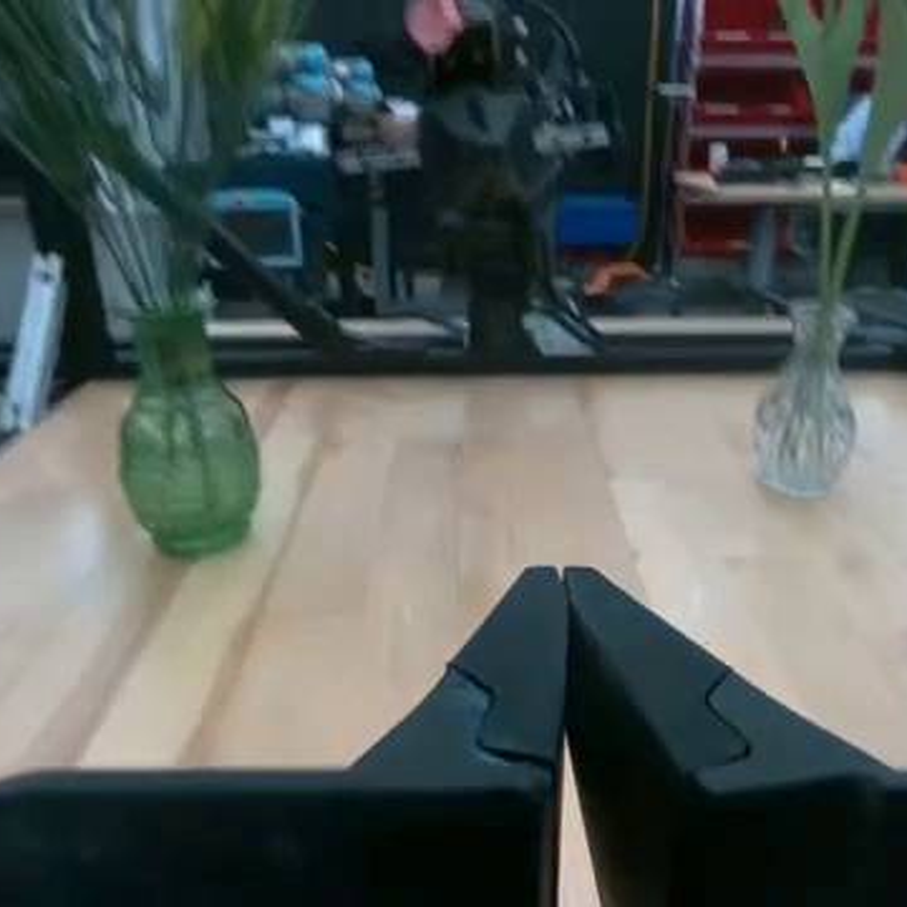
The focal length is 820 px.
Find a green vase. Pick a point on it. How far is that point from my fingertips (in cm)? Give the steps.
Where the fingertips would meet: pixel (567, 595), depth: about 10.9 cm
Green vase: pixel (190, 449), depth: about 41.1 cm
Ahead = object depth - fingertip depth = 41.1 - 10.9 = 30.2 cm
Right of the fingertips: about -16.1 cm
Down from the fingertips: about -2.2 cm
Straight-line distance = sqrt(ahead^2 + right^2 + down^2) = sqrt(30.2^2 + (-16.1)^2 + (-2.2)^2) = 34.3 cm
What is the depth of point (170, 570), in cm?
42.4
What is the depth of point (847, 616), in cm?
38.5
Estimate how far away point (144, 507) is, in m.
0.415
